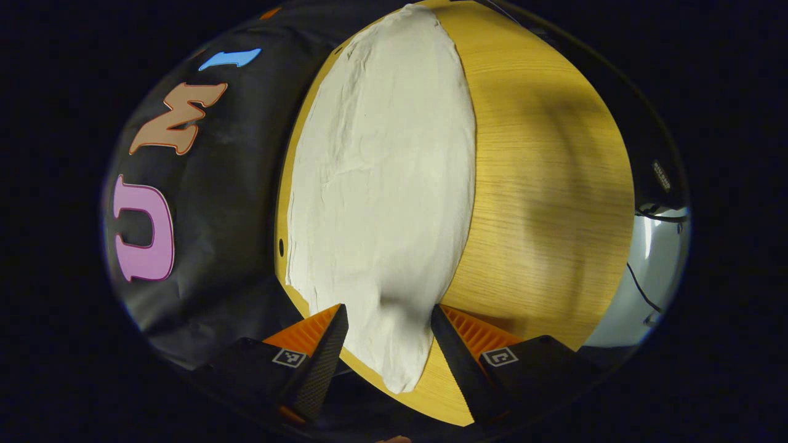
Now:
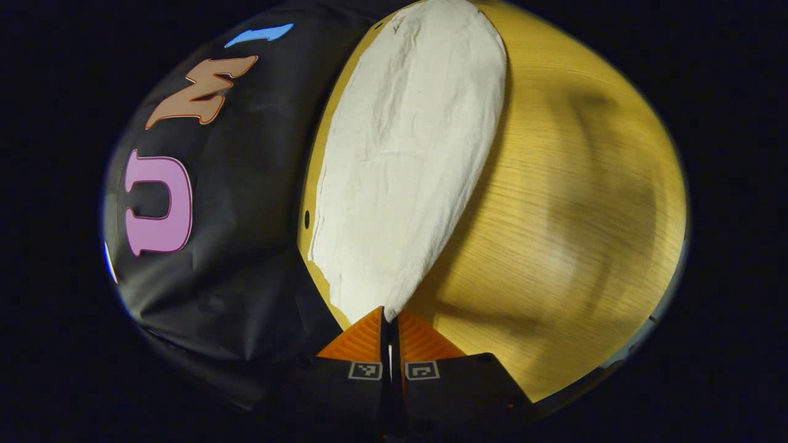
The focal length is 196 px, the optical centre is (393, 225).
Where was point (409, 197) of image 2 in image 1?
[363, 208]
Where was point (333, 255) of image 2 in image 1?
[308, 274]
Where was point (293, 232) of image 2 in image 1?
[270, 262]
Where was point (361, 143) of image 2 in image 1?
[321, 168]
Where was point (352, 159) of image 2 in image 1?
[315, 183]
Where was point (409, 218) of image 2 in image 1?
[365, 225]
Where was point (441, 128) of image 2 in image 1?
[382, 145]
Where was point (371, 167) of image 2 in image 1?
[331, 188]
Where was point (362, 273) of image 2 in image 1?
[335, 284]
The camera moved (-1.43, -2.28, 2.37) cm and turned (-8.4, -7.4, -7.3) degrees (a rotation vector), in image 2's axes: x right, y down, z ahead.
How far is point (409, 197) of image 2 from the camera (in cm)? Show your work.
Match in image 1: (363, 208)
Lens distortion: small
Corrected for the turn = (363, 208) rotated by (8.4, 7.4, 7.3) degrees = (392, 177)
Disparity in y = 177 - 197 = -20 px
Pixels from centre = 177 - 225 = -48 px
Depth = (focal length · move down - pixels from centre · move ahead) / disparity = (196 · (-2.28) - (-48) · 2.37) / (-20) = (-446.88 - (-113.76)) / (-20) = -333.12 / (-20) = 16.7 cm
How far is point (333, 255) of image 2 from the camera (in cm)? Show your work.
Match in image 1: (308, 274)
Lens distortion: too large to triangulate
Estimated depth ≈ 30.0 cm
